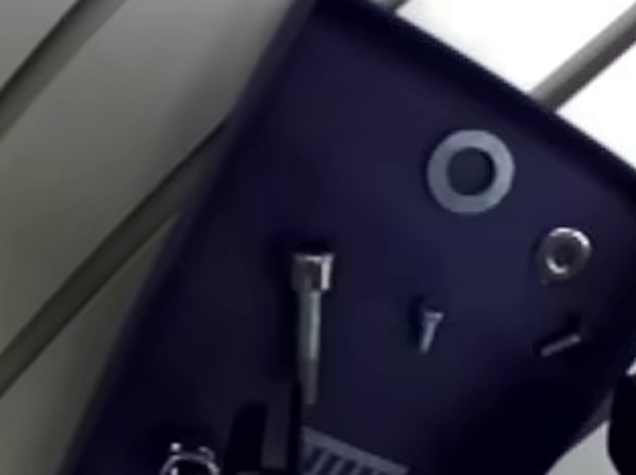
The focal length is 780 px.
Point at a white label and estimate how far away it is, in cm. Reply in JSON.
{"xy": [332, 473], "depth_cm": 24.5}
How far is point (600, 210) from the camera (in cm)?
21.1
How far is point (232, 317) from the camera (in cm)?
21.7
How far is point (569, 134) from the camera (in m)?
0.185
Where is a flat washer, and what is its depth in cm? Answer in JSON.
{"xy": [470, 173], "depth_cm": 20.3}
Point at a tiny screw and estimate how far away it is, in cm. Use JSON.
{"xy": [427, 315], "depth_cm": 21.5}
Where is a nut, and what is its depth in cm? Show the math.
Pixel: (563, 250)
Edge pixels: (542, 274), (582, 233)
Size in the image = √((582 − 542)² + (274 − 233)²) = 57 px
Physical size ≈ 1.7 cm
Distance from the camera = focal length × physical size / size in the image = 780 × 1.7 / 57 = 23.3 cm
